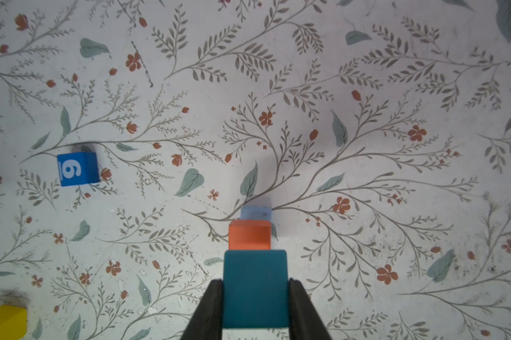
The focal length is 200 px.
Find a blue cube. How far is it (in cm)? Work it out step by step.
Position in the image: (77, 164)
Edges: (76, 152), (80, 184)
Size in pixels = √((80 - 76)² + (184 - 152)²) = 32 px
Actual size ≈ 3.0 cm
Depth = focal length · actual size / size in pixels = 200 · 3.0 / 32 = 18.8 cm
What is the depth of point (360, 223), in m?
0.194
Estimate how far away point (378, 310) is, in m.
0.198
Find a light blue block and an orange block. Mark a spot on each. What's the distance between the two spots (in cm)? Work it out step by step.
Light blue block: pixel (255, 213), depth ≈ 18.6 cm
Orange block: pixel (249, 233), depth ≈ 14.0 cm
Gap across the image ≈ 0.7 cm
Depth gap = 18.6 - 14.0 = 4.6 cm
Total distance = √(gap across the image² + depth gap²) = √(0.7² + 4.6²) = 4.7 cm
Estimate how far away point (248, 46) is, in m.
0.193
